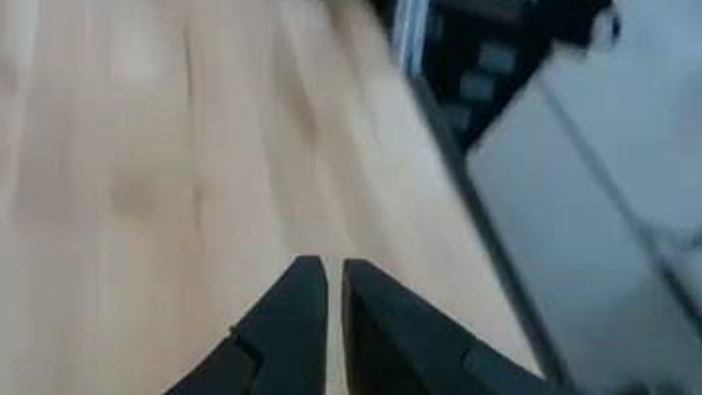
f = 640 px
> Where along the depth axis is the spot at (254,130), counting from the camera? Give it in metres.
0.389 m
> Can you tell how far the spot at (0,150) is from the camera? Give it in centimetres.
29.0 cm
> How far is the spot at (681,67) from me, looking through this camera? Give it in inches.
145.2 in
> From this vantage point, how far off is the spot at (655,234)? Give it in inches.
93.4 in
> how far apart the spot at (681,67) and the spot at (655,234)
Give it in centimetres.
172.9 cm
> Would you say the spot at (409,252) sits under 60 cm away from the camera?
yes
